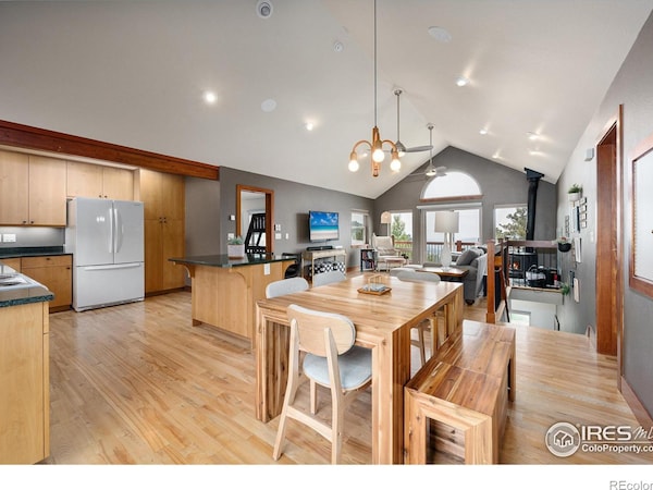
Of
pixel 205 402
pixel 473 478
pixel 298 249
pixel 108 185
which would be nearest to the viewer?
pixel 473 478

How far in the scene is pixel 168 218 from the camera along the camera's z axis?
5468 millimetres

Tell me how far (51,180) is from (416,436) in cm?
555

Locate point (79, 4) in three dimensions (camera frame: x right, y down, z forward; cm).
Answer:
(-208, -203, 240)

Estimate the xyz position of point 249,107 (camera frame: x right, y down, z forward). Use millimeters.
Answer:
(-1099, -1976, 4042)

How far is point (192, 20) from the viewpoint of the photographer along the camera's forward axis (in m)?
2.75

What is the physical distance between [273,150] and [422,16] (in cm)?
339

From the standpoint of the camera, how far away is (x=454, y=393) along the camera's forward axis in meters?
1.26

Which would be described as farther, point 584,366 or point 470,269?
point 470,269

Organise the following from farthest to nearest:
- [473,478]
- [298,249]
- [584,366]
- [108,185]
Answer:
[298,249] > [108,185] > [584,366] > [473,478]

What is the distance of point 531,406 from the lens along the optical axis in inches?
74.3

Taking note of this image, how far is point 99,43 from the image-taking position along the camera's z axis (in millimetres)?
2698

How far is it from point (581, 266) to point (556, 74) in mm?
2349

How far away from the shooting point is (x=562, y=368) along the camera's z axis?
237cm

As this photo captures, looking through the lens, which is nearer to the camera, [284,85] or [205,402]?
[205,402]

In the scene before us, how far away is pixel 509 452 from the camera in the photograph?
152 centimetres

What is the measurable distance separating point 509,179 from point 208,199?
24.4 ft

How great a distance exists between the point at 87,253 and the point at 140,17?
3.28 metres

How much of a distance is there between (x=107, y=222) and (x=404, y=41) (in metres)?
4.75

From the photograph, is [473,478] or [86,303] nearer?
[473,478]

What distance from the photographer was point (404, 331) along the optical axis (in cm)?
135

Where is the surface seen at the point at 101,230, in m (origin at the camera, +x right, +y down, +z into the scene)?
(-3.41, -0.22, 4.32)

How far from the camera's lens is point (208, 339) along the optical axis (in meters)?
3.16
